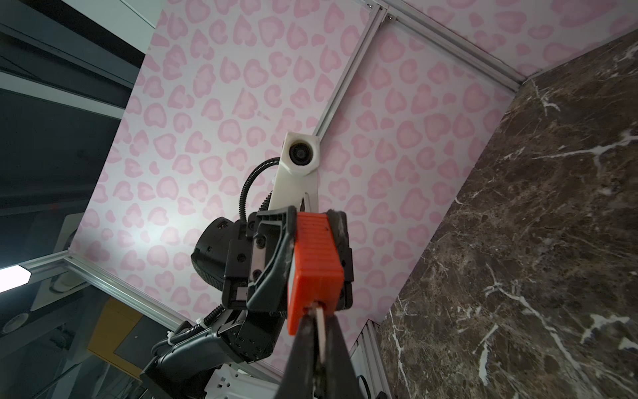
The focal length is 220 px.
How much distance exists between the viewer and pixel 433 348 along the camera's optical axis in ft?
1.34

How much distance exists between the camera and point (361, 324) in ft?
2.29

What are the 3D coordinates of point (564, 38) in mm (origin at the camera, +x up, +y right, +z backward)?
(299, 487, -440)

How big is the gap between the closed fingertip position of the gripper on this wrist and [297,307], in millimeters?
11

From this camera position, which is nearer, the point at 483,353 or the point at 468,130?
the point at 483,353

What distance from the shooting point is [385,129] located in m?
0.63

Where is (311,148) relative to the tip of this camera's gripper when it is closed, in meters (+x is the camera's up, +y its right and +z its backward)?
(0.095, -0.004, -0.109)

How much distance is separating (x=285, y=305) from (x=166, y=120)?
2.398 ft

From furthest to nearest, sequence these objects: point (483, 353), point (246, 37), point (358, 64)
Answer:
1. point (246, 37)
2. point (358, 64)
3. point (483, 353)

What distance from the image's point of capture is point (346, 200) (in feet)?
2.17

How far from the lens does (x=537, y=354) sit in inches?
10.32

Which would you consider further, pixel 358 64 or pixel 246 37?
pixel 246 37

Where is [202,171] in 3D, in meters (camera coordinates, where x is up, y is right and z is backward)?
(0.083, -0.346, -0.675)

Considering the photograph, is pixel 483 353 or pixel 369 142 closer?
pixel 483 353

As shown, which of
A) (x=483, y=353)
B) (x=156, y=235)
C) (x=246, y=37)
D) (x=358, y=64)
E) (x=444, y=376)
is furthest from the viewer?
(x=156, y=235)

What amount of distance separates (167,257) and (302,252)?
0.77m

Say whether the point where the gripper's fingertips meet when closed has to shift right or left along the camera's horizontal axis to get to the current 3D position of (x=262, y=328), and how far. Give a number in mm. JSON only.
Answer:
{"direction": "left", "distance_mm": 61}

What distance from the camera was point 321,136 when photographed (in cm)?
60.9

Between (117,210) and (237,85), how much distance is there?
520 millimetres

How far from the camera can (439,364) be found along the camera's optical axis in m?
0.38

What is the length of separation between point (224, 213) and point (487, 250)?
65.5cm

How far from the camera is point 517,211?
1.246ft

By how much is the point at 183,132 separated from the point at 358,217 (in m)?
0.57

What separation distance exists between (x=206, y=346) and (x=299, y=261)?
29.9cm

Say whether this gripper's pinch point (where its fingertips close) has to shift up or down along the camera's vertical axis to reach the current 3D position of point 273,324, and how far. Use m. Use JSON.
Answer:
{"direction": "down", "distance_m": 0.085}

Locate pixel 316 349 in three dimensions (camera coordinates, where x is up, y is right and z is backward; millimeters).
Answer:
(-46, 0, -74)

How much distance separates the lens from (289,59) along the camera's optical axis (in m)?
0.63
